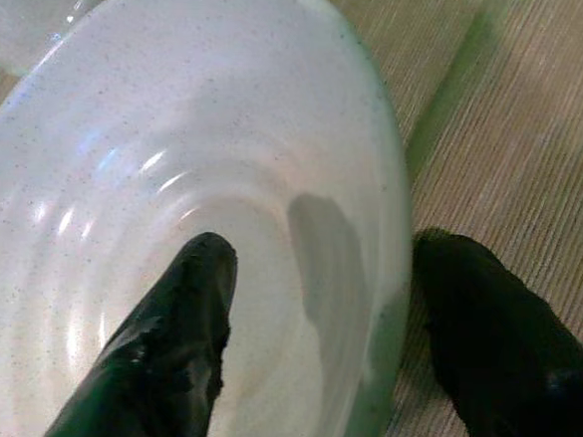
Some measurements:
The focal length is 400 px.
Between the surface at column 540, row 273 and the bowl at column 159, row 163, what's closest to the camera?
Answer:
the surface at column 540, row 273
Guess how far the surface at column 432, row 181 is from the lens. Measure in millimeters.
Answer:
113 millimeters
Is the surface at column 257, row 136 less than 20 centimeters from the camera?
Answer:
yes
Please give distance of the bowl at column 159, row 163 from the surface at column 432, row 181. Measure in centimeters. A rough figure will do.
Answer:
10 centimeters
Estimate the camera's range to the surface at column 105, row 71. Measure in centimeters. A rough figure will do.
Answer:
15 centimeters
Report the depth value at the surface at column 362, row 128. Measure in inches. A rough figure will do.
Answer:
3 inches
